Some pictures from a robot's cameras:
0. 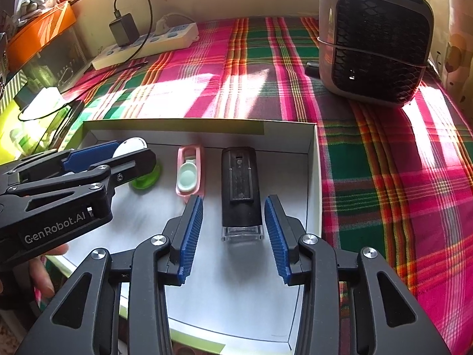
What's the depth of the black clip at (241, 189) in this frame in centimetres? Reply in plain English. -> The black clip at (241, 189) has a depth from the camera of 12.8cm.
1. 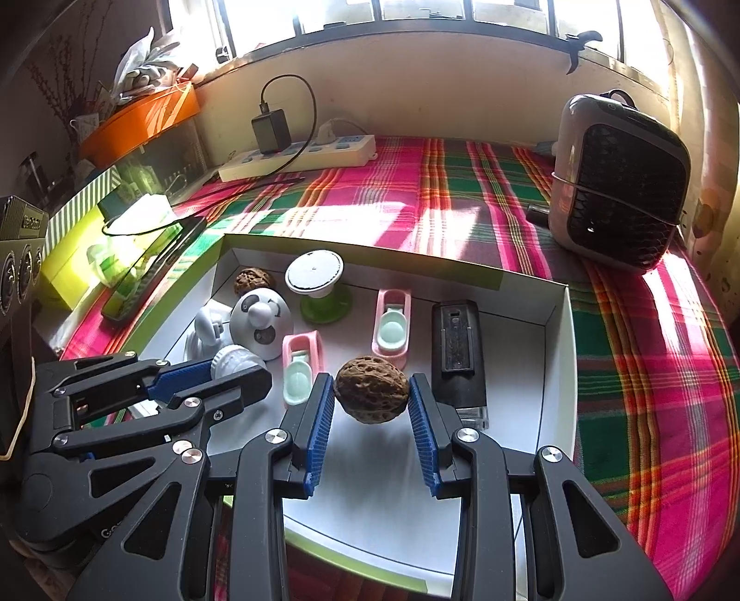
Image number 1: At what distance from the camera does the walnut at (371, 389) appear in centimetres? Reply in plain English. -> Relative to the camera, the walnut at (371, 389) sits at a depth of 10.5cm.
